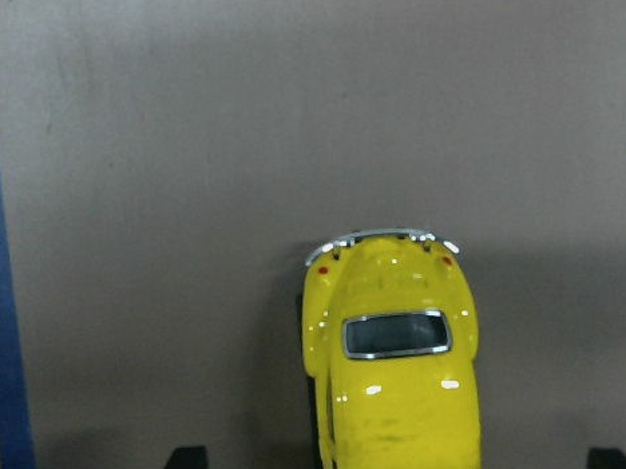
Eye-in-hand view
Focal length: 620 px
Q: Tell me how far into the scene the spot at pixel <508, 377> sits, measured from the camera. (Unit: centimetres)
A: 17.9
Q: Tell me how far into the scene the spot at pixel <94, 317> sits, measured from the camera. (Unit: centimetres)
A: 17.9
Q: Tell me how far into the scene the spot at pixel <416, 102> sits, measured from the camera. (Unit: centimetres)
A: 17.0
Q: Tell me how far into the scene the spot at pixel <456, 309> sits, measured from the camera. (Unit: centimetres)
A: 15.4
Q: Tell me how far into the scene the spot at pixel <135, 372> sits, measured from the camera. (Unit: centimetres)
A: 18.0
